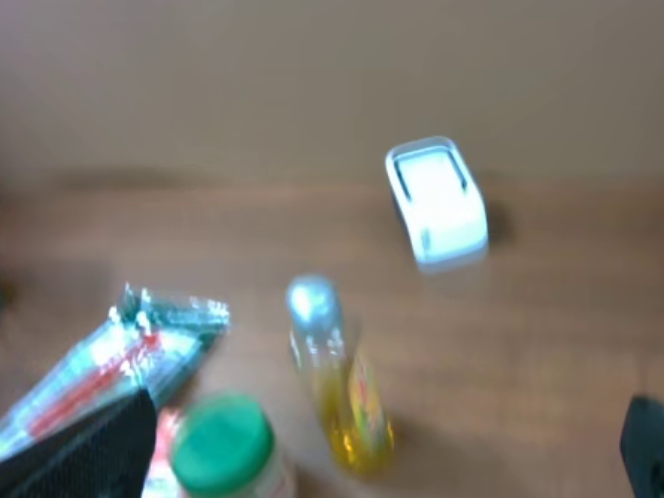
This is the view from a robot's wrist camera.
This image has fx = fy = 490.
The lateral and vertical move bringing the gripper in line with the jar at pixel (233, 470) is ten centimetres left and eighteen centimetres down.
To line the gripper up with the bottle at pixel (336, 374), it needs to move three centimetres left.
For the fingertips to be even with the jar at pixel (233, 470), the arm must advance fourteen centimetres.
